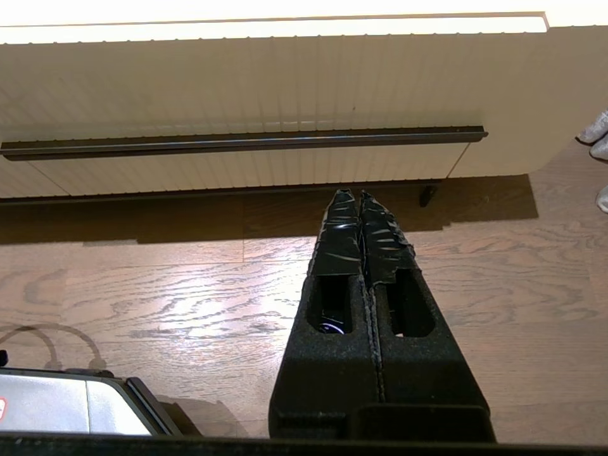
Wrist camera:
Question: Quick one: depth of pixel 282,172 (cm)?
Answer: about 61.3 cm

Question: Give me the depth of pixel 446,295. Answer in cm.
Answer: about 71.8 cm

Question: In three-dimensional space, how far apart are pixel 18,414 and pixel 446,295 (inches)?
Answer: about 24.5 in

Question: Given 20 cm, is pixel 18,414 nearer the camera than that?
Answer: no

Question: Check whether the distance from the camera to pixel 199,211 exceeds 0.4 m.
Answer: yes

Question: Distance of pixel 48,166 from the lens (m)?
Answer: about 0.566 m

